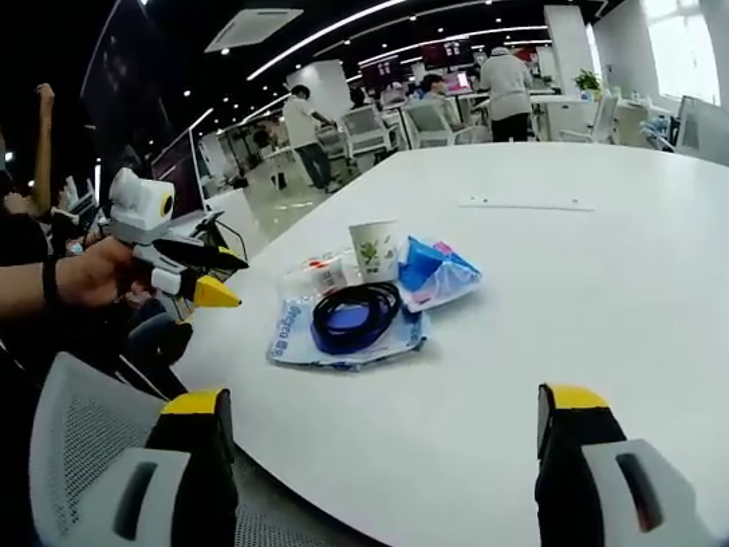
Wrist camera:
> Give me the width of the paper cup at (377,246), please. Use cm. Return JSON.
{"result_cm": 6}
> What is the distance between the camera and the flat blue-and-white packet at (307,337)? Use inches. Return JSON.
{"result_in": 14}
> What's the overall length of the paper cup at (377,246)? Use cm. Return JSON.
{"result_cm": 8}
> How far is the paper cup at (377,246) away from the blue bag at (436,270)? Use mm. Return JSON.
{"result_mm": 84}
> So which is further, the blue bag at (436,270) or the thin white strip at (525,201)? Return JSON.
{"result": "thin white strip"}
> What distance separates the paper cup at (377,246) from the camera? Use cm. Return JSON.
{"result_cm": 37}
